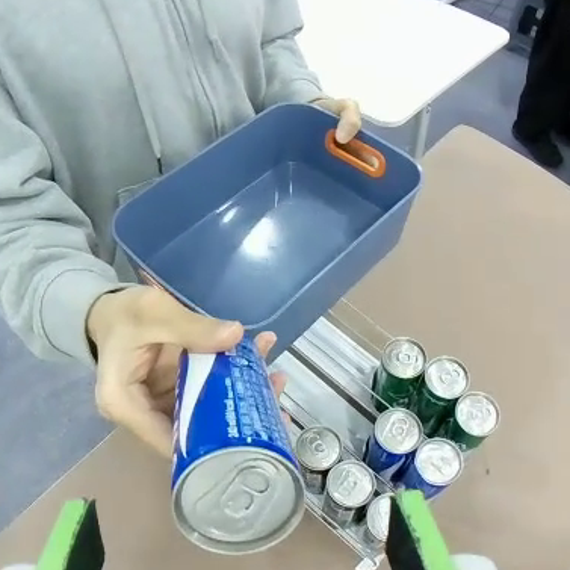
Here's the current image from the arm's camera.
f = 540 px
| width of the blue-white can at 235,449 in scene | 5 cm |
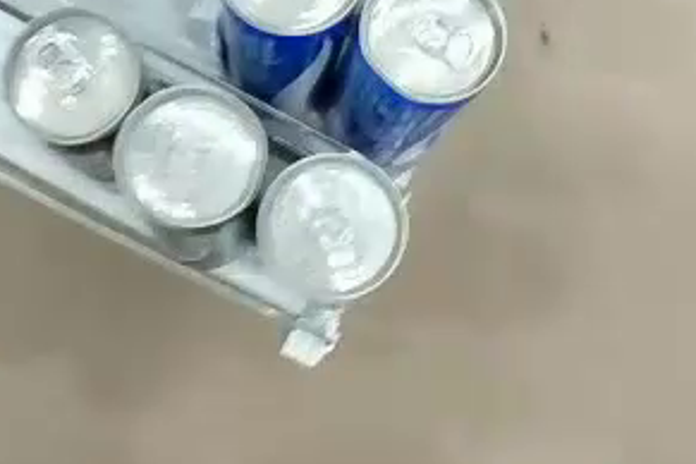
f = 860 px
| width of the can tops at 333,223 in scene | 5 cm |
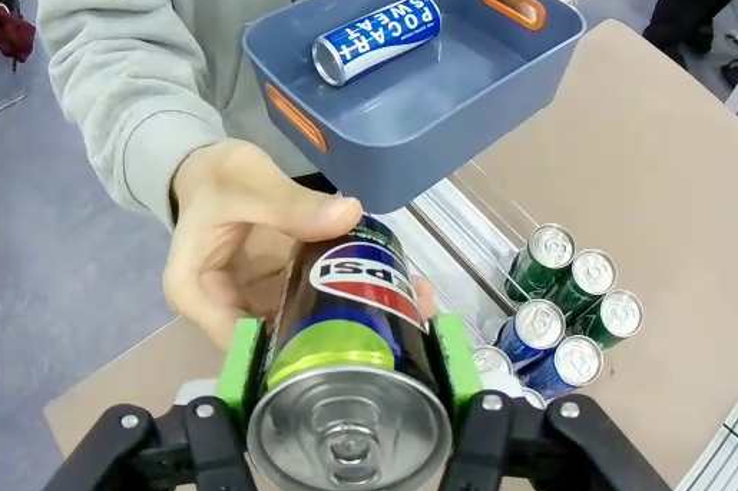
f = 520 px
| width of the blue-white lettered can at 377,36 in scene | 5 cm |
